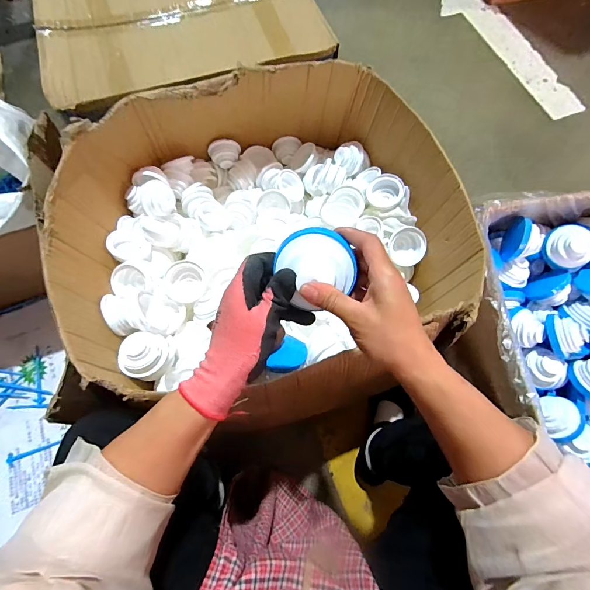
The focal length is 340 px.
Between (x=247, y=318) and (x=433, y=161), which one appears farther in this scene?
(x=433, y=161)

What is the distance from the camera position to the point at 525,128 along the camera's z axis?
109.3 centimetres

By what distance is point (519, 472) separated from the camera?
0.843 ft

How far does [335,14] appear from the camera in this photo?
1274 mm

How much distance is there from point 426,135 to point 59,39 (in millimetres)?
745

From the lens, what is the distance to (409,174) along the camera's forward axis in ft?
2.161

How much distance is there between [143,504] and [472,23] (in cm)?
171.7

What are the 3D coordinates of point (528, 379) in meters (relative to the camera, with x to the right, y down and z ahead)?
(0.326, 0.118, 0.471)

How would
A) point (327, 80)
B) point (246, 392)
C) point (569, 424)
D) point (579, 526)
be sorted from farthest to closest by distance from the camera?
1. point (327, 80)
2. point (569, 424)
3. point (246, 392)
4. point (579, 526)

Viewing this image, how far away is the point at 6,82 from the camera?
1105 millimetres

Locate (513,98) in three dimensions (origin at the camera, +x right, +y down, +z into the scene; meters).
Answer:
(0.741, -0.666, 1.145)

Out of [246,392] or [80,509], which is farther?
[246,392]

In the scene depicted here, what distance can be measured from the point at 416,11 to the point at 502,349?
139.7 cm

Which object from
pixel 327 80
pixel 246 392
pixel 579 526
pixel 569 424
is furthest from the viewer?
pixel 327 80

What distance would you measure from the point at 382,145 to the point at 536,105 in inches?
31.85

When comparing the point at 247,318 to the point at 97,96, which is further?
the point at 97,96

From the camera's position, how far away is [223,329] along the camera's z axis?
302mm

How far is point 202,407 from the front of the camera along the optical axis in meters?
0.289

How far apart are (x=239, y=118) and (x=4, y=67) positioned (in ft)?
3.345

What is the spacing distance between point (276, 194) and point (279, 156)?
0.137m

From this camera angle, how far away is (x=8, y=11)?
1215mm

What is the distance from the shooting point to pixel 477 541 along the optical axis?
274 millimetres

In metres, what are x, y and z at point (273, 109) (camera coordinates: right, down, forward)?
(-0.047, -0.396, 0.722)
